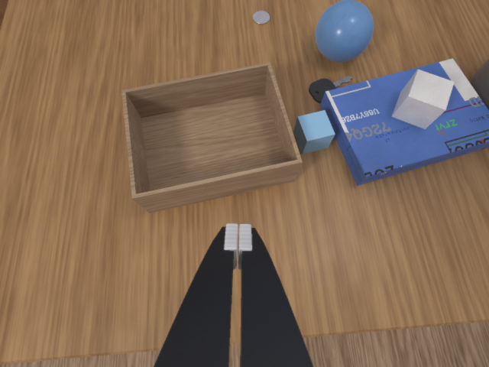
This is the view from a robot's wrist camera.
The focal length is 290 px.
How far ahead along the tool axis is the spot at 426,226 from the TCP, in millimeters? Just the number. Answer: 92
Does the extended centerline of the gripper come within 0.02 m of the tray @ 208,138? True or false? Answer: False
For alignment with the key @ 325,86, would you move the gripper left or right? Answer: right
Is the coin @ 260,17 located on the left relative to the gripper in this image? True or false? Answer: False
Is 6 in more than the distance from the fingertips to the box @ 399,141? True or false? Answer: False
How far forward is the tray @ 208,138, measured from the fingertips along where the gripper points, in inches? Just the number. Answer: 6.2
